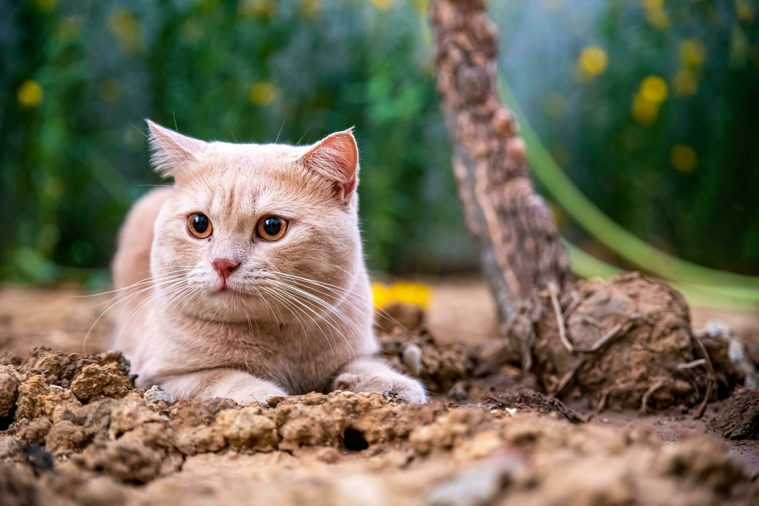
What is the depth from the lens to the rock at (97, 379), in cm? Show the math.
Edges: (70, 388), (130, 378)
Physical size across the line of sight ≈ 20.6 cm
Size in pixels = √((130 − 70)² + (388 − 378)²) = 61 px
Focal length ≈ 610 px
Depth = focal length × physical size ÷ size in pixels = 610 × 20.6 ÷ 61 = 206.0 cm
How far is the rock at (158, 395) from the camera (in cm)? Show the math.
Edges: (143, 398), (177, 399)
Physical size across the line of sight ≈ 11.3 cm
Size in pixels = √((177 − 143)² + (399 − 398)²) = 34 px
Depth = focal length × physical size ÷ size in pixels = 610 × 11.3 ÷ 34 = 202.7 cm
